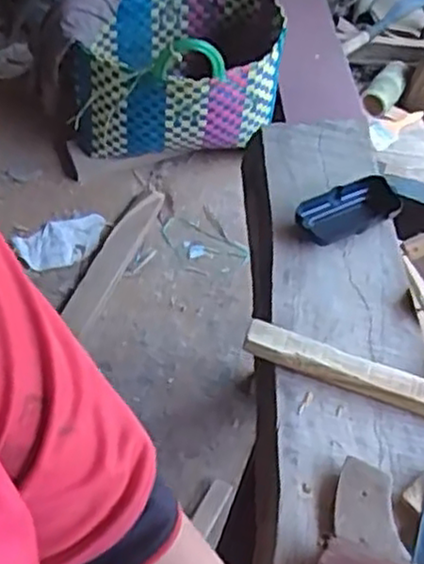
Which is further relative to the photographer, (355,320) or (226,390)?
(226,390)

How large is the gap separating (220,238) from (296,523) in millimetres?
1113

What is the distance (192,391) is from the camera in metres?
1.50

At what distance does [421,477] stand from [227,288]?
38.93 inches

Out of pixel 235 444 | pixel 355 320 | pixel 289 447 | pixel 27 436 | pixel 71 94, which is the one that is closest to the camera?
pixel 27 436

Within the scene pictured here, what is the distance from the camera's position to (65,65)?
157.8cm

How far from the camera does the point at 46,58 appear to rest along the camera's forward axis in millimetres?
1641

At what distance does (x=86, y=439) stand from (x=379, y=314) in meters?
0.46

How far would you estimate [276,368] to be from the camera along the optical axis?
0.66 meters

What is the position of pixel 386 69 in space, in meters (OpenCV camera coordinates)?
(0.448, -0.548, 1.871)

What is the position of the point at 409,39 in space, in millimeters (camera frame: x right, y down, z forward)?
(506, -626, 1874)

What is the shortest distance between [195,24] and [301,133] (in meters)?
1.01

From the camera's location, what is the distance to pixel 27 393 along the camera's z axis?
0.27m

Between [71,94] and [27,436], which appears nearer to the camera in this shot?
[27,436]

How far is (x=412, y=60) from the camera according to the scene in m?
1.85

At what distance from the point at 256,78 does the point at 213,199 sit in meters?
0.36

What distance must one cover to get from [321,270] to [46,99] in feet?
3.80

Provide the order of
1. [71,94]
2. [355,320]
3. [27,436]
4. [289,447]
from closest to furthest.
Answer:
[27,436] < [289,447] < [355,320] < [71,94]

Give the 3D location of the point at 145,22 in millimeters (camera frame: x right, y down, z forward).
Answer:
(-161, -631, 1722)

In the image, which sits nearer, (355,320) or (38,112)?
(355,320)

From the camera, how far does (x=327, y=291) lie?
0.72m

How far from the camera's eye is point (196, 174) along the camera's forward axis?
179.8 centimetres

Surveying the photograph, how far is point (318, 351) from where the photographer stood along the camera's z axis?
649mm
